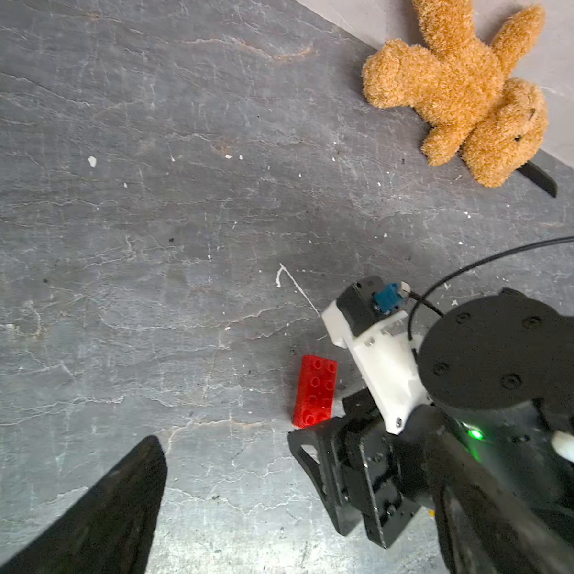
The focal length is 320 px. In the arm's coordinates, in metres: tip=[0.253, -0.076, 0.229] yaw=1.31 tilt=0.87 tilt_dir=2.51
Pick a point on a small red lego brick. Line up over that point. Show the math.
Small red lego brick: at (319, 369)
Spot straight below the gripper: (201, 411)
Offset right in the picture: about 0.107 m
Offset up in the picture: about 0.034 m
Picture right, in the arm's axes = (cos(yaw), sin(yaw)) = (cos(1.31), sin(1.31)) = (0.258, 0.966)
Picture up, in the arm's axes = (-sin(yaw), cos(yaw)) = (-0.966, 0.258)
Move = offset right * picture right + offset up * picture up = 0.107 * (0.258, 0.966) + 0.034 * (-0.966, 0.258) = (-0.005, 0.112) m
Target = tip + move = (0.253, -0.076) + (-0.005, 0.112) = (0.248, 0.036) m
Distance to move = sqrt((-0.005)^2 + 0.112^2) = 0.112 m
Lined up before moving (within 0.02 m)? 0.112 >= 0.02, so no
